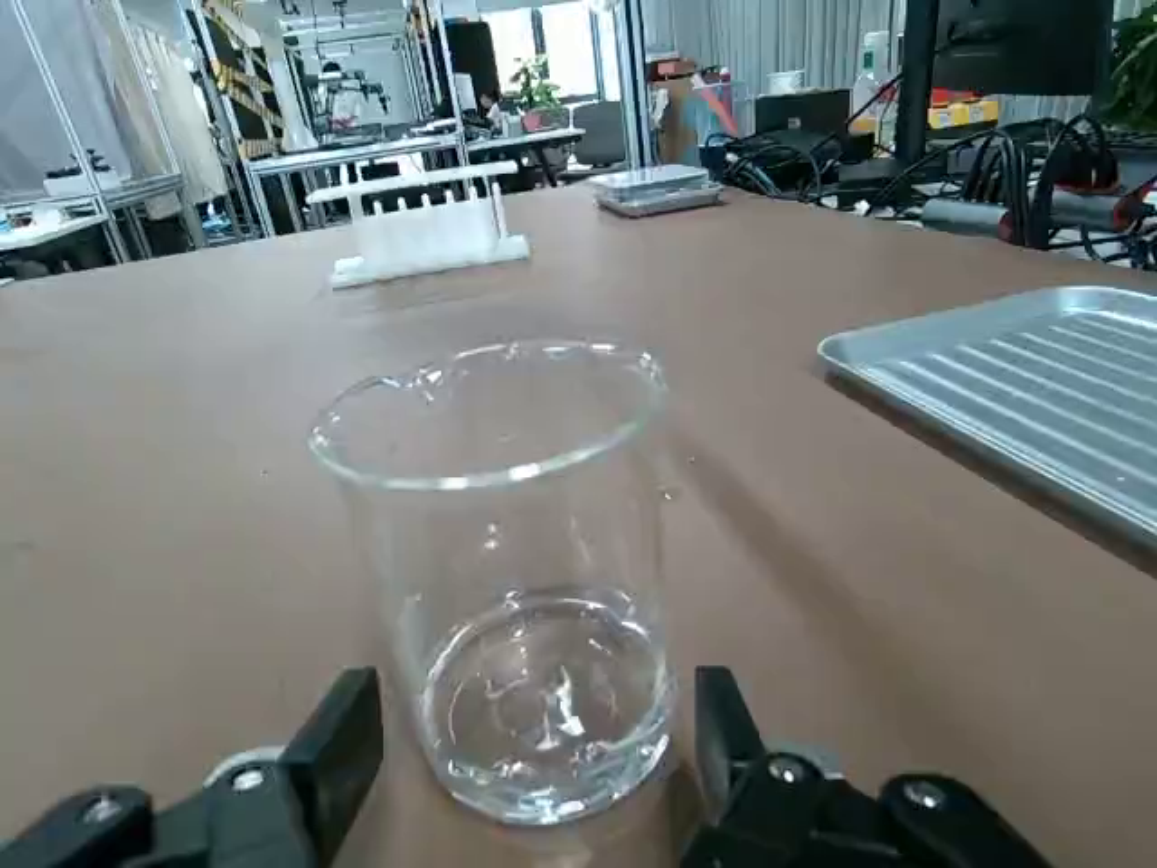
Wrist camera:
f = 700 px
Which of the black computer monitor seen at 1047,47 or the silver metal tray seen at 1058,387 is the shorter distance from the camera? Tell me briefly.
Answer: The silver metal tray.
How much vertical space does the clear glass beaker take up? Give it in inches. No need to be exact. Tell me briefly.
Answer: I'd say 4 inches.
